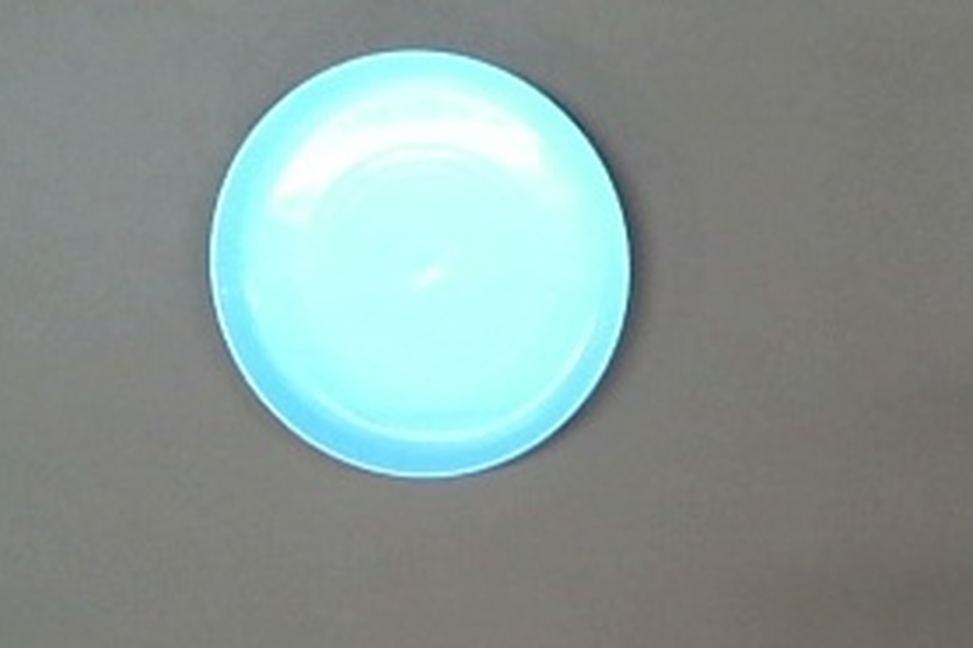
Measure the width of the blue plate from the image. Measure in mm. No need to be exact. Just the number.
184

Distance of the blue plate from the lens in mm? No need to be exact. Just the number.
603

